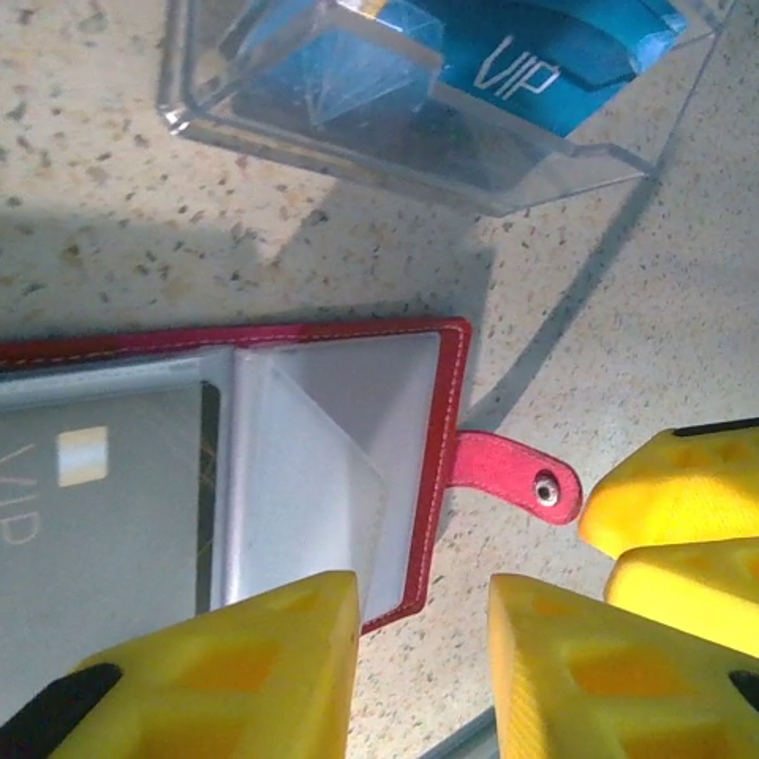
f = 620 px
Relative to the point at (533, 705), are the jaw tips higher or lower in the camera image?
Higher.
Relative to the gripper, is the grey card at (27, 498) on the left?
Yes.
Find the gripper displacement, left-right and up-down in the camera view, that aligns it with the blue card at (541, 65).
1.0 in right; 2.9 in up.
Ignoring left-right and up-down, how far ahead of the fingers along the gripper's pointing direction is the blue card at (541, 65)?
3.1 in.
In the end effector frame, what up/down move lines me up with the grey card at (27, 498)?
0.2 in up.
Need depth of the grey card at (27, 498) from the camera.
4.3 in.
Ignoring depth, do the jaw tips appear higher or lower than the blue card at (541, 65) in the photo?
Lower.
